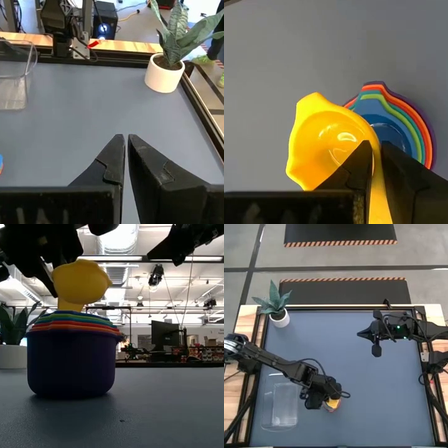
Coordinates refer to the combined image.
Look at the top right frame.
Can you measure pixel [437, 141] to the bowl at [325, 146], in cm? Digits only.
10.8

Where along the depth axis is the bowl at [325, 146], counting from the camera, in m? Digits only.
0.127

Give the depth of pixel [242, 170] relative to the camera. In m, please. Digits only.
0.306

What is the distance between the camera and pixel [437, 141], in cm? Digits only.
17.3

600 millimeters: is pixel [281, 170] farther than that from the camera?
no

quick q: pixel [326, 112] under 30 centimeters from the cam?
yes

